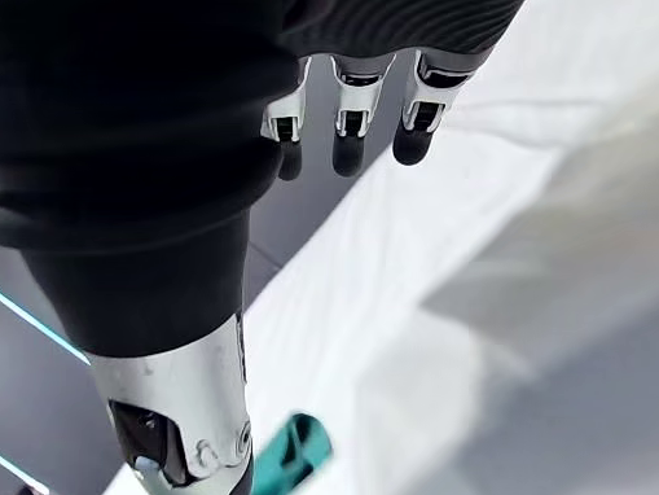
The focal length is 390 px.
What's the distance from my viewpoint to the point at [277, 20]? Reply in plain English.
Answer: It's about 56mm away.
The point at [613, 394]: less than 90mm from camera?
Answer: No
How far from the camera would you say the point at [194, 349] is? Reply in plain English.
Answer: It's roughly 64mm from the lens.
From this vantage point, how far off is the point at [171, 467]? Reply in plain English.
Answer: Maybe 68mm.
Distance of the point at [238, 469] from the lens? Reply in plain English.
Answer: Maybe 78mm.
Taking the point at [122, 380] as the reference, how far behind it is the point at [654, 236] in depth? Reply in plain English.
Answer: My estimate is 90mm.
